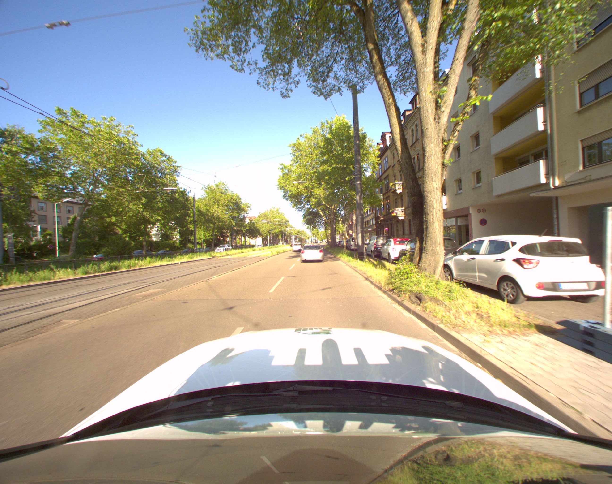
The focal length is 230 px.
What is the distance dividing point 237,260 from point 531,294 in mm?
19444

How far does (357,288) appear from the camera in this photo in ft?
24.3

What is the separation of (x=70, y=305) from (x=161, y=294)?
2064 mm

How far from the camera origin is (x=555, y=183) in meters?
11.7

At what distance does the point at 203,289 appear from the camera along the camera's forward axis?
26.4 ft

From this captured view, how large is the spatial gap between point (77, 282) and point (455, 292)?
15692 millimetres

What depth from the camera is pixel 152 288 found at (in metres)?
8.20

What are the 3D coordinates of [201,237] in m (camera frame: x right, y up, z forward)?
(-32.86, 0.90, 69.13)

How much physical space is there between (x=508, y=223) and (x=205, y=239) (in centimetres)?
7200

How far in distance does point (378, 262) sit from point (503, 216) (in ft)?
41.4

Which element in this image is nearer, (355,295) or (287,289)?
(355,295)

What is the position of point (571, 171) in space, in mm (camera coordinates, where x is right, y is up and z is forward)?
(12639, 3313, 11074)

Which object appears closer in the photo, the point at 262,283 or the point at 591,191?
the point at 262,283

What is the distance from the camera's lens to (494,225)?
18202mm

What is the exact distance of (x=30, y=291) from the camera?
8719mm

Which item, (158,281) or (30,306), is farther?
(158,281)

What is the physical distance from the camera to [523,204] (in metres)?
18.0

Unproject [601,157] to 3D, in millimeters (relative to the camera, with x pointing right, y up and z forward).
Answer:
(12667, 3546, 9942)

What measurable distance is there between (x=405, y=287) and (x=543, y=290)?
258 centimetres

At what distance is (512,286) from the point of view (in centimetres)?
499

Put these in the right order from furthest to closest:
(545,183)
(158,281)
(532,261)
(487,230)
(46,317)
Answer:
1. (487,230)
2. (545,183)
3. (158,281)
4. (46,317)
5. (532,261)

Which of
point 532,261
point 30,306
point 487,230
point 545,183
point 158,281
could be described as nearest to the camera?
point 532,261

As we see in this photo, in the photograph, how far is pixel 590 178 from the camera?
10322 mm
